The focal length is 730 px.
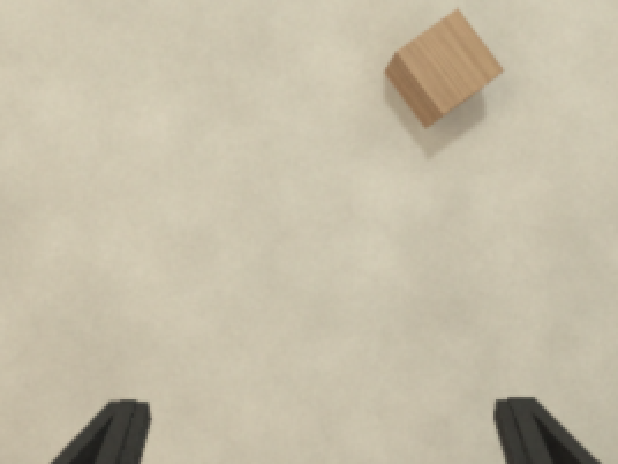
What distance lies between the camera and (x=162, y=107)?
31.3 centimetres

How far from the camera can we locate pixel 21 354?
1.003 ft

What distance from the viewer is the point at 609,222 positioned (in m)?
0.32

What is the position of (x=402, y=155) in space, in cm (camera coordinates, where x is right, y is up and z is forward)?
(4.1, 3.4, 31.8)

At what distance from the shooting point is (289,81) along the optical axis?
0.32 metres

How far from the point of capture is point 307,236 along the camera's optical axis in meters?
0.31

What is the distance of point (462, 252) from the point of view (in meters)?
0.32

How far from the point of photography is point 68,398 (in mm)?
306

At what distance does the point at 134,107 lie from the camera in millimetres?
312
